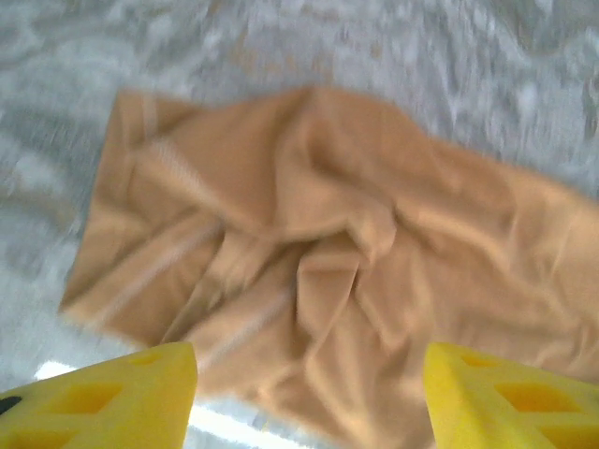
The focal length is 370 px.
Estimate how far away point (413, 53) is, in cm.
21.6
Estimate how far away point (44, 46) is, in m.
0.172
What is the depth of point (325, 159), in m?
0.195
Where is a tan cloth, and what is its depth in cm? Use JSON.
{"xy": [292, 233], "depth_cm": 18.2}
